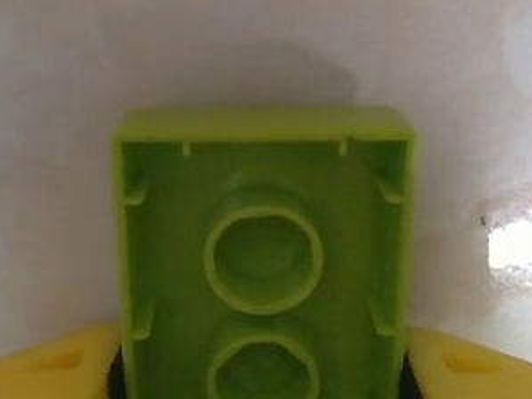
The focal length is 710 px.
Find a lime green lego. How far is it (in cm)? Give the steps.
Position in the image: (264, 215)
Endpoints: (124, 317), (403, 317)
Size in pixels = 403 - 124 = 279 px
Actual size: about 3.1 cm
Depth = focal length * actual size / size in pixels = 710 * 3.1 / 279 = 7.9 cm
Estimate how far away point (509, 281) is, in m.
0.093
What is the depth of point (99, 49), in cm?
8.3
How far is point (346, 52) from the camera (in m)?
0.084
